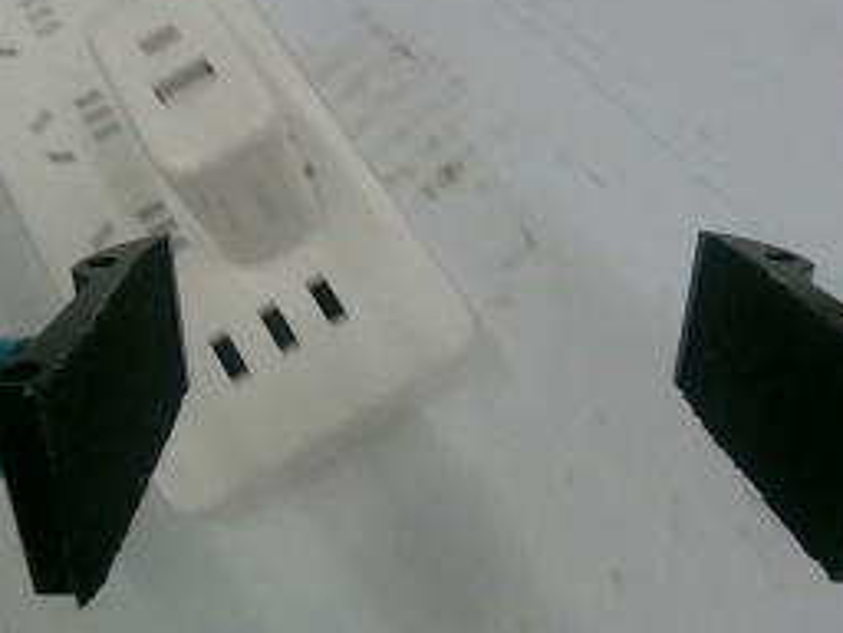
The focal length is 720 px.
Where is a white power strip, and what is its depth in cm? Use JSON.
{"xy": [294, 324], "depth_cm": 17.7}
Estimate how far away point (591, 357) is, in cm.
20.3
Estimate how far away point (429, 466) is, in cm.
19.5
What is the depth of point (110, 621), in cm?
18.3
